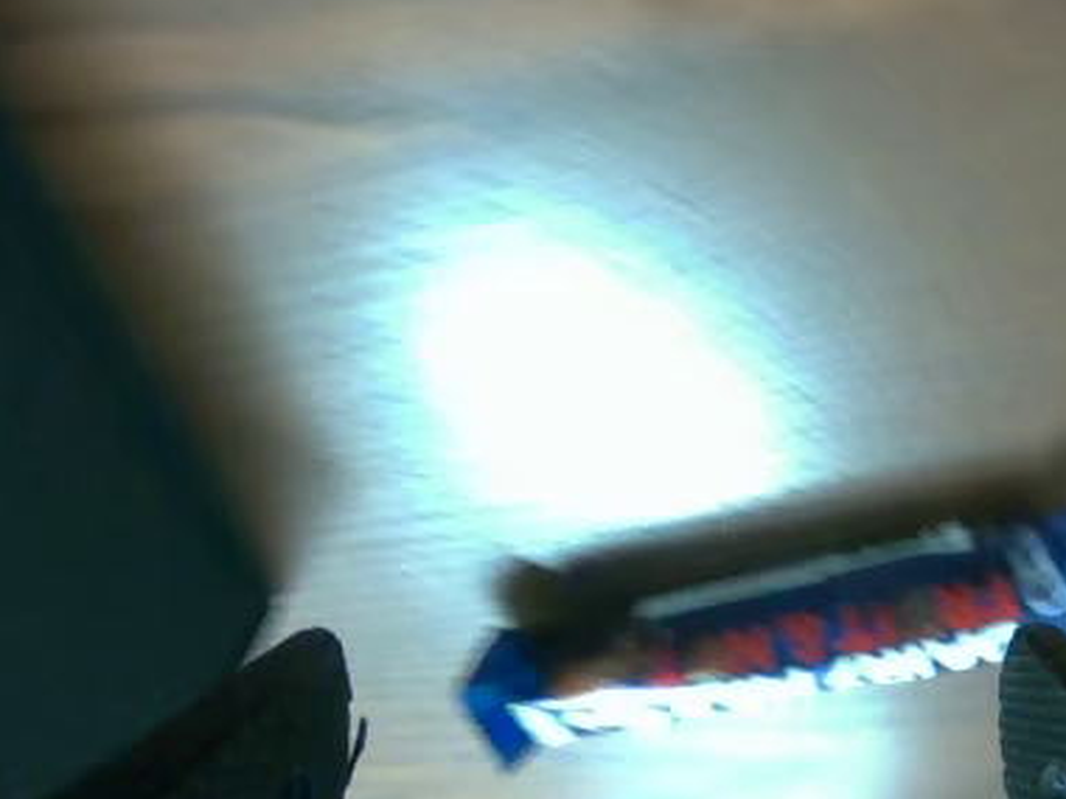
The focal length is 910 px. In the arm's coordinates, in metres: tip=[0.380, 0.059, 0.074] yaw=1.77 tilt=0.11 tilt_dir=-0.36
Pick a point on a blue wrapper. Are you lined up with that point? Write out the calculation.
Blue wrapper: at (890, 612)
Going straight down, the gripper lands at: (693, 319)
Error right in the image ≈ 0.041 m
Error up in the image ≈ -0.054 m
Image right, in the arm's axes = (cos(yaw), sin(yaw)) = (cos(1.77), sin(1.77)) = (-0.198, 0.980)
Image up, in the arm's axes = (-sin(yaw), cos(yaw)) = (-0.980, -0.198)
Move = error right × image right + error up × image up = 0.041 × (-0.198, 0.980) + (-0.054) × (-0.980, -0.198) = (0.045, 0.051) m
Target = tip + move = (0.380, 0.059) + (0.045, 0.051) = (0.425, 0.110) m
Length of the move = √(0.045² + 0.051²) = 0.068 m
Lined up (within 0.02 m)? 0.068 ≥ 0.02, so no
